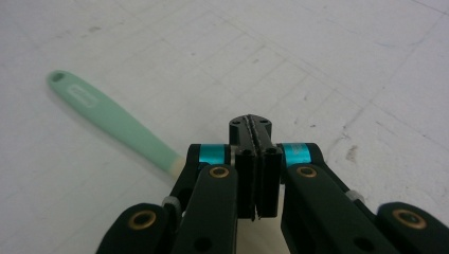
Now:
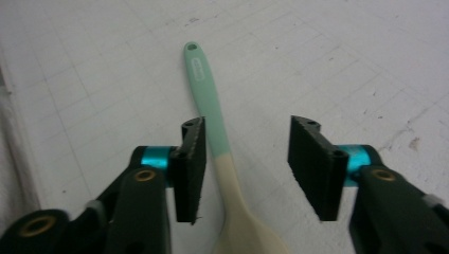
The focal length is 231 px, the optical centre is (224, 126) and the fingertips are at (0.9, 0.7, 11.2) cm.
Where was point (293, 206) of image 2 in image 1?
out of view
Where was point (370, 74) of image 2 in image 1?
[299, 75]
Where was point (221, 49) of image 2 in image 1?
[126, 62]
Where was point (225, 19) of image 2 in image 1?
[132, 25]
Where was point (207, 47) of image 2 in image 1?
[108, 61]
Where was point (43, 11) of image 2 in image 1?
out of view
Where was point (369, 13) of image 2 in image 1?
[296, 5]
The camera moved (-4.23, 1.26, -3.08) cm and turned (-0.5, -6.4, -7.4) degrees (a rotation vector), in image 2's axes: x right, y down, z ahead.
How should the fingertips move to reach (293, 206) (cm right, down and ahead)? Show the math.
In image 1: out of view, so can't triangulate
Estimated depth ≈ 13.2 cm
Right of the camera = (x - centre x) × depth / focal length = (293 - 224) × 13.2 / 231 = 3.9 cm
Down from the camera = (y - centre y) × depth / focal length = (206 - 126) × 13.2 / 231 = 4.6 cm
Offset = (right, down, depth) - fingertips = (3.9, 4.6, 13.2) - (0.9, 0.7, 11.2) = (3.0, 3.9, 2.0) cm
Between the fingers? no
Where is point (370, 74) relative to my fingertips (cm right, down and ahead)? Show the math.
In image 1: (299, 75)
Lens distortion: small
With the camera's turn undone = (299, 75) rotated by (0.5, 6.4, 7.4) degrees = (335, 83)
Shift in x = 335 - 370 = -35 px
Pixels from centre = 335 - 224 = 111 px
Depth = (focal length × move right - pixels from centre × move ahead) / shift = (231 × (-4.23) - 111 × (-3.08)) / (-35) = (-977.13 - (-341.88)) / (-35) = -635.25 / (-35) = 18.1 cm
Right of the camera ≈ 11.6 cm
Down from the camera ≈ -4.1 cm
Offset = (right, down, depth) - fingertips = (11.6, -4.1, 18.1) - (0.9, 0.7, 11.2) = (10.7, -4.8, 6.9) cm
Between the fingers? no
